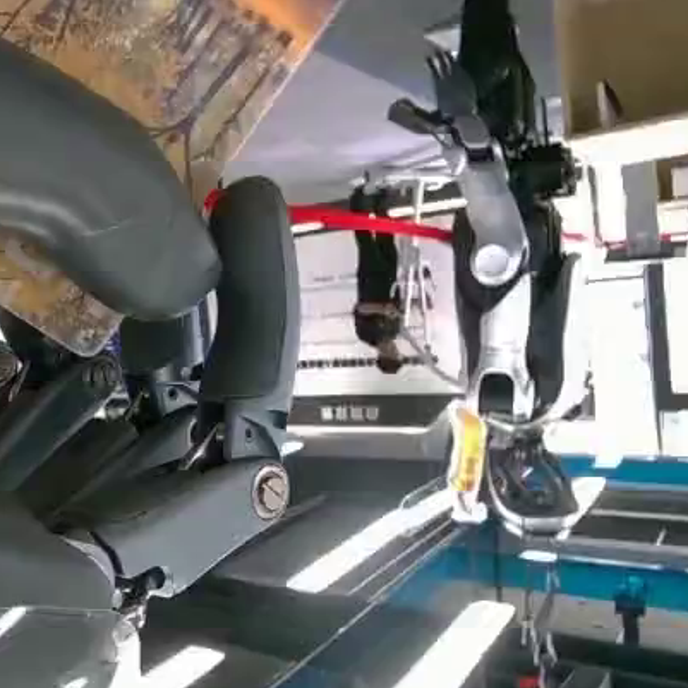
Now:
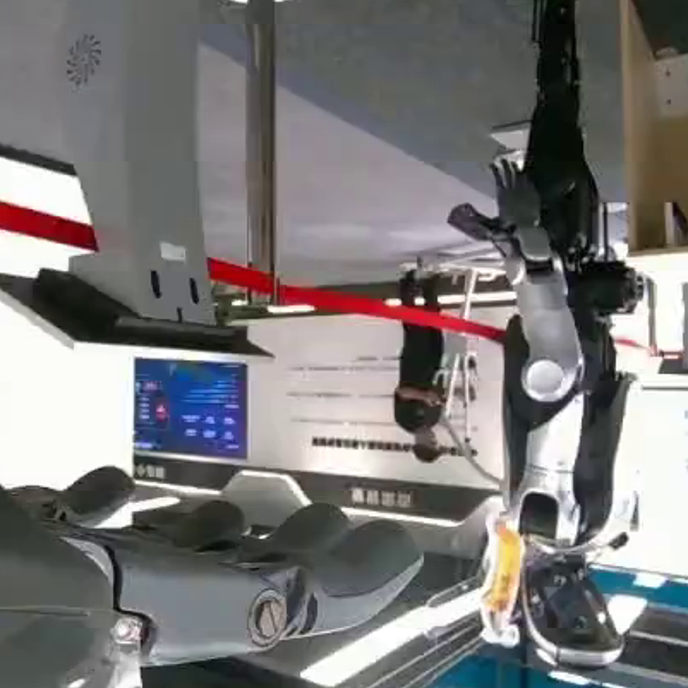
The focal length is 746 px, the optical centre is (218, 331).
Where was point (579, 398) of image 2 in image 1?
[525, 279]
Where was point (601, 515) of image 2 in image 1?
[554, 389]
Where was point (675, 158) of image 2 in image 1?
[605, 42]
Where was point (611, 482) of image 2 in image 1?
[561, 358]
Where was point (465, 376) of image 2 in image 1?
[421, 286]
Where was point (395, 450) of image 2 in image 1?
[359, 365]
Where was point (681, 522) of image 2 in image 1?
[635, 408]
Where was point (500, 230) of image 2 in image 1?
[439, 122]
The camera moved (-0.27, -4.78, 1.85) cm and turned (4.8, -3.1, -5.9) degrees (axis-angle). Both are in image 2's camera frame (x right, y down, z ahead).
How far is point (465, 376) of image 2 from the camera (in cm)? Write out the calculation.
Same point in image 1: (421, 286)
Lens distortion: small
With the camera's turn undone = (421, 286) rotated by (-4.8, 3.1, 5.9) degrees = (465, 372)
Parallax in y = 372 - 376 = -4 px, too small to triangulate
Depth ≈ 710.8 cm
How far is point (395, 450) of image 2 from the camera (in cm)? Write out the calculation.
Same point in image 1: (359, 365)
Lens distortion: small
With the camera's turn undone = (359, 365) rotated by (-4.8, 3.1, 5.9) degrees = (395, 445)
Parallax in y = 445 - 450 = -5 px, too small to triangulate
Depth ≈ 826.8 cm
